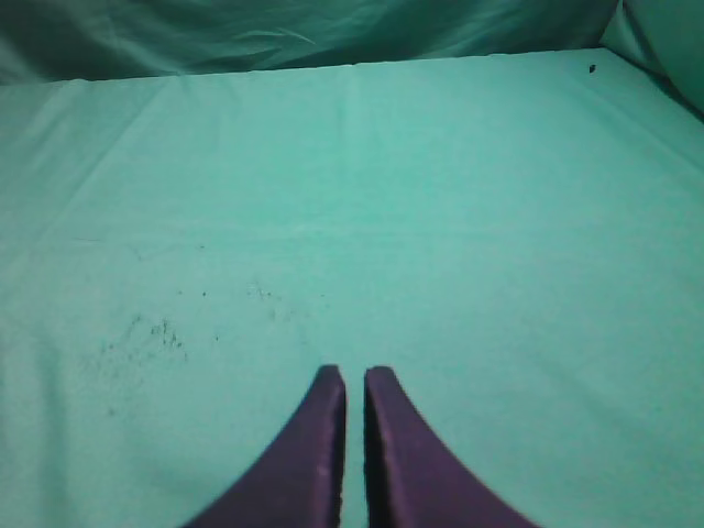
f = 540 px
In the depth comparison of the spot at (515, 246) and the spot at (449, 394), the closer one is the spot at (449, 394).
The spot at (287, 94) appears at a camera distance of 60 cm.
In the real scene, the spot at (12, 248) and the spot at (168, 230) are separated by 12 cm, point to point.
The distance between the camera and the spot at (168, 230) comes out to 41 cm.
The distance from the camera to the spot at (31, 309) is 35 cm.
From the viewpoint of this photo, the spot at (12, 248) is 41 cm away.
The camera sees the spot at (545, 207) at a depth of 39 cm.
